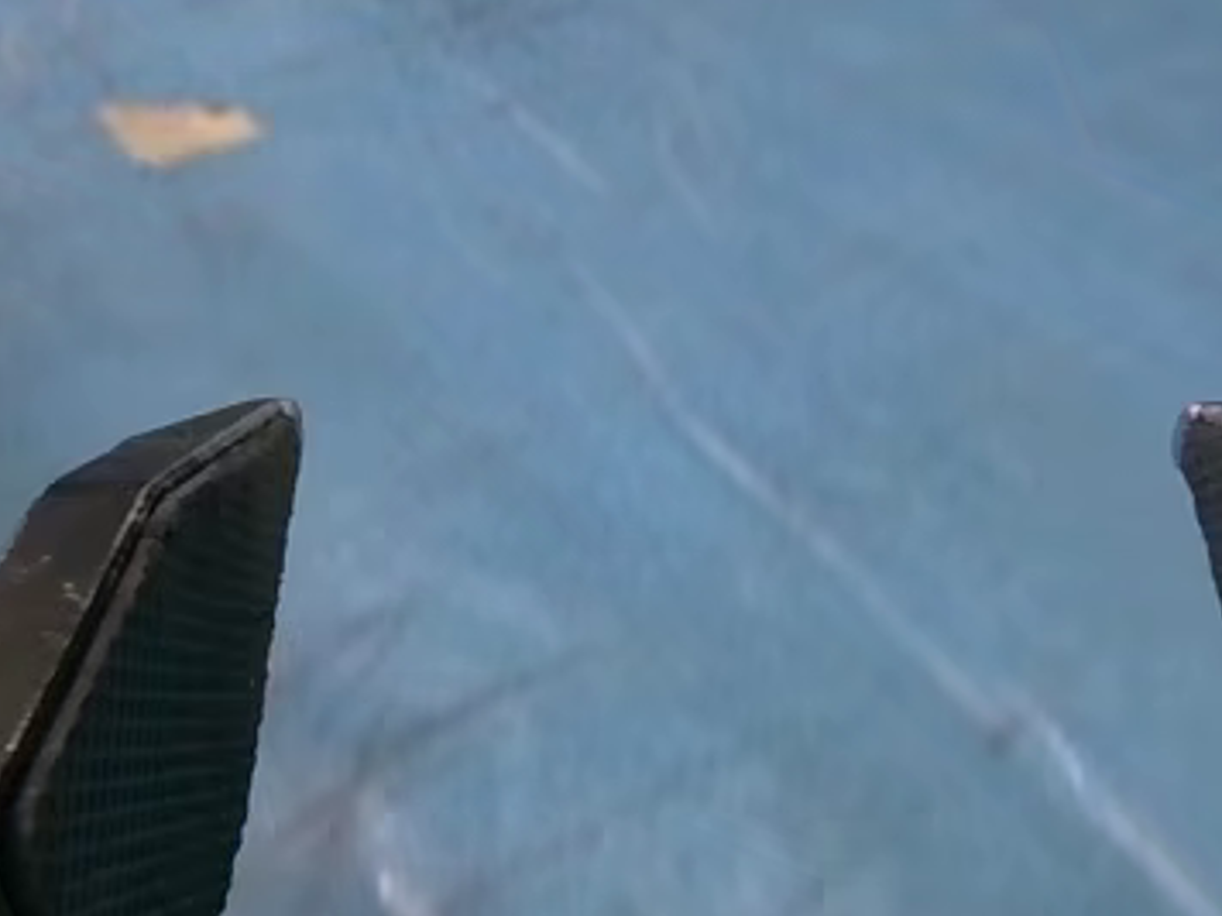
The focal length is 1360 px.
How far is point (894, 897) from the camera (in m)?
0.154
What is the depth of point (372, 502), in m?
0.195
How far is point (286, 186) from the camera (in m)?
0.253
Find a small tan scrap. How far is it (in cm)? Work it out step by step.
Location: (173, 128)
Opposite edges: (108, 135), (262, 135)
Size in pixels = 262 - 108 = 154 px
Real size ~ 3.0 cm
Depth = focal length * real size / size in pixels = 1360 * 3.0 / 154 = 26.5 cm
